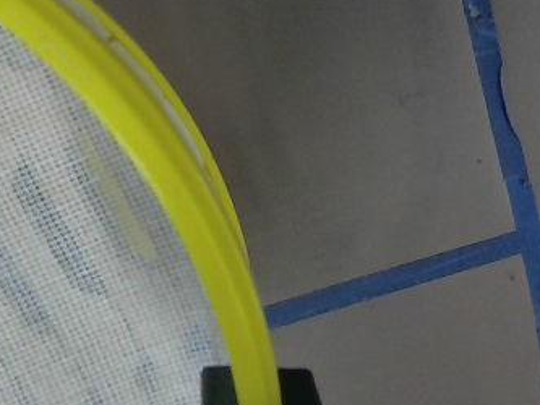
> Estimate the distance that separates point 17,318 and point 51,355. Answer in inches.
0.5 in
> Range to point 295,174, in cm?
28.9 cm
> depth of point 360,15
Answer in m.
0.278 m
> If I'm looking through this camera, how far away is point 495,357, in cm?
32.2 cm
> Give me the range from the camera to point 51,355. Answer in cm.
17.0 cm
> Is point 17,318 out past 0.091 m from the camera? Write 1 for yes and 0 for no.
1
